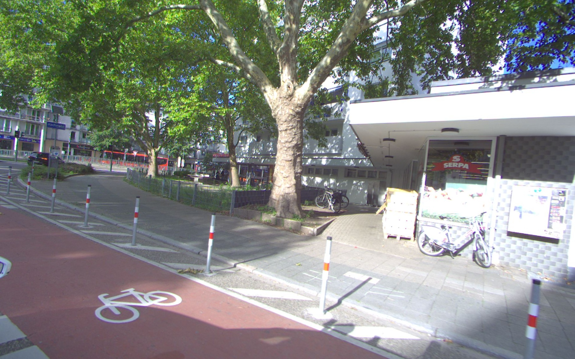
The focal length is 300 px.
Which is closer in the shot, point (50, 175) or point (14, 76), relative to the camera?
point (50, 175)

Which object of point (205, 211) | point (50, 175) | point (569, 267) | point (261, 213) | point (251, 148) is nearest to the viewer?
point (569, 267)

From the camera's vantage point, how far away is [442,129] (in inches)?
277

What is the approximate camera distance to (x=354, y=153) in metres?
23.5

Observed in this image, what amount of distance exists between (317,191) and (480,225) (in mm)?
14867

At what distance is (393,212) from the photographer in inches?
333

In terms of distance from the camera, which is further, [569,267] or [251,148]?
[251,148]

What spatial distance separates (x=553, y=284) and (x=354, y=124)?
5.17 m

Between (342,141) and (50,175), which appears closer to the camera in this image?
(50,175)

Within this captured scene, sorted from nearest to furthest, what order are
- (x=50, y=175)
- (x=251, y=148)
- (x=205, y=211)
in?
(x=205, y=211) → (x=50, y=175) → (x=251, y=148)

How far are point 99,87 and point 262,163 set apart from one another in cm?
2047

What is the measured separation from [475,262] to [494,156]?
2.49 meters

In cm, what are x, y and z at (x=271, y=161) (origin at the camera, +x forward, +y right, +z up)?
(2948, -169, 251)

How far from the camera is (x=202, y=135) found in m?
39.8

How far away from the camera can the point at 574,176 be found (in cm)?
629

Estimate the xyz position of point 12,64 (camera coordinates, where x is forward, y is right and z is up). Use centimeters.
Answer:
(2133, -1998, 855)

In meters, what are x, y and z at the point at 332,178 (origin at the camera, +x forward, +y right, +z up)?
(25.22, 3.70, 0.74)

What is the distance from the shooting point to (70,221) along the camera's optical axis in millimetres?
7120

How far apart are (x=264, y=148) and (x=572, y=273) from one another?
29352 mm

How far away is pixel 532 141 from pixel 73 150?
79.3 metres

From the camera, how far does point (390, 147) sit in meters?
10.8

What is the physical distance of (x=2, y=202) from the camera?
340 inches

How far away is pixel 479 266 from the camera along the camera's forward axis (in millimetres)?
6714
